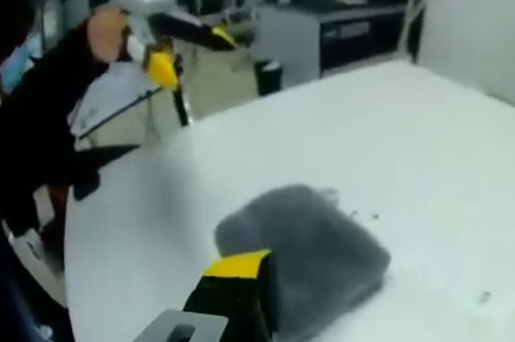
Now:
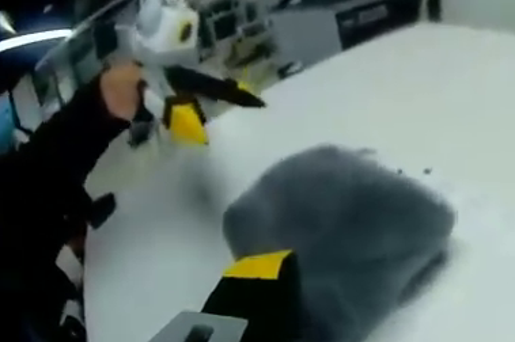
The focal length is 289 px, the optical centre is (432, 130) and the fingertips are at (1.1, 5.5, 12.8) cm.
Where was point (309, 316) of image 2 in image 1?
[281, 312]
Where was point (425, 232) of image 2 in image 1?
[365, 268]
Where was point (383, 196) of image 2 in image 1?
[338, 232]
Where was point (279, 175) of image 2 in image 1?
[260, 205]
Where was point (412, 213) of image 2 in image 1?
[357, 250]
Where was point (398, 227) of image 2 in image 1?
[346, 259]
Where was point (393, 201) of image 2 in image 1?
[345, 237]
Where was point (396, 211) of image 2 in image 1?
[346, 245]
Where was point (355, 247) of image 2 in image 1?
[315, 269]
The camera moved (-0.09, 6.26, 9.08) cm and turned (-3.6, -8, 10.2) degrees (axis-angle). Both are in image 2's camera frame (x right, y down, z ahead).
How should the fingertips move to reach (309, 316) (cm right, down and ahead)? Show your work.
In image 1: (281, 312)
Lens distortion: too large to triangulate
Estimated depth ≈ 15.2 cm
Right of the camera ≈ -8.4 cm
Down from the camera ≈ 12.7 cm
Offset = (right, down, depth) - fingertips = (-8.4, 12.7, 15.2) - (1.1, 5.5, 12.8) = (-9.5, 7.2, 2.4) cm
Between the fingers? no
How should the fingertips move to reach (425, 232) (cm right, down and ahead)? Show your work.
In image 1: (365, 268)
Lens distortion: too large to triangulate
Estimated depth ≈ 21.3 cm
Right of the camera ≈ -0.5 cm
Down from the camera ≈ 7.9 cm
Offset = (right, down, depth) - fingertips = (-0.5, 7.9, 21.3) - (1.1, 5.5, 12.8) = (-1.6, 2.4, 8.5) cm
Between the fingers? no
